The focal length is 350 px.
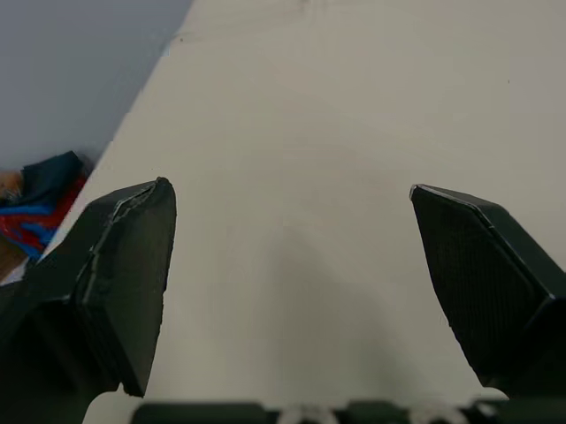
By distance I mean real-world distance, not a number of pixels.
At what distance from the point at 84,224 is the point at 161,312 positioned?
28mm

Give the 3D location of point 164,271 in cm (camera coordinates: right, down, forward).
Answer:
(-2.9, 1.5, 8.4)

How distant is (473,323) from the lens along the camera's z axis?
0.233 feet

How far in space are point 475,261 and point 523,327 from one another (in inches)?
0.60

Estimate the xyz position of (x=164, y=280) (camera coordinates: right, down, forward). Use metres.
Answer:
(-0.029, 0.017, 0.085)

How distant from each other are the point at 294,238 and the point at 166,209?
87mm

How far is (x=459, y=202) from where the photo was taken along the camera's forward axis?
0.08 meters

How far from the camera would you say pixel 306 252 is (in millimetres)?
159

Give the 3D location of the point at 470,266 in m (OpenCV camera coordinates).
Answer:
(0.039, 0.011, 0.072)

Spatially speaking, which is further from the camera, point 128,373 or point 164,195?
point 164,195

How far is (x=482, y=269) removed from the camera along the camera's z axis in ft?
0.22

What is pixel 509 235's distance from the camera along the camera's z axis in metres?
0.07

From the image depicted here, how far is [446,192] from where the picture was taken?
0.09m

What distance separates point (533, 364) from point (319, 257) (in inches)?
3.86

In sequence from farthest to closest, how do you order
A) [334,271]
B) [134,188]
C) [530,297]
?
[334,271] → [134,188] → [530,297]

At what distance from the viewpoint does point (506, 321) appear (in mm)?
62

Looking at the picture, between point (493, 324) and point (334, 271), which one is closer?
point (493, 324)

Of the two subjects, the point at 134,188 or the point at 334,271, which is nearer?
the point at 134,188

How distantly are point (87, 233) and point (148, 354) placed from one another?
0.03 meters

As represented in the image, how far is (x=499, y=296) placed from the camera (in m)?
0.06

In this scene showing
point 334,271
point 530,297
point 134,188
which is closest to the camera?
point 530,297

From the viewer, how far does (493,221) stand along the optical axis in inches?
2.68
